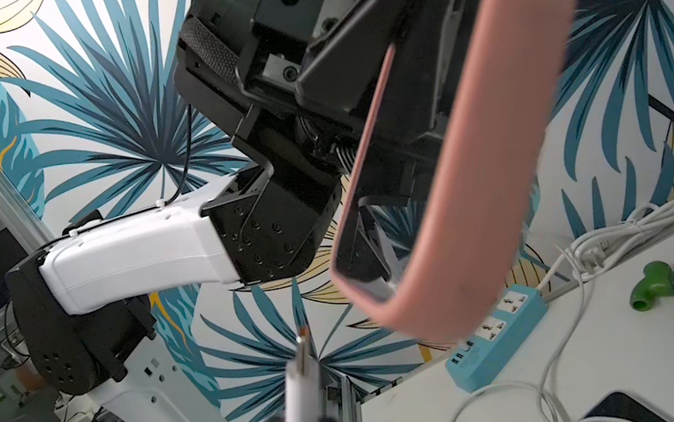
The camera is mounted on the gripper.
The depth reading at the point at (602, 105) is 0.678 meters.
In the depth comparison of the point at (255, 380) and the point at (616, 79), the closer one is the point at (616, 79).
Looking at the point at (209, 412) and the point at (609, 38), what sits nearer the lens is the point at (209, 412).
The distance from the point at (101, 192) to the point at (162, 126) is 0.149 meters.
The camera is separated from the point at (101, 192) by 0.705 meters.
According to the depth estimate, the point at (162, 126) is 0.669 meters from the camera.
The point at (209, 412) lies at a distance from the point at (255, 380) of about 0.387 meters.
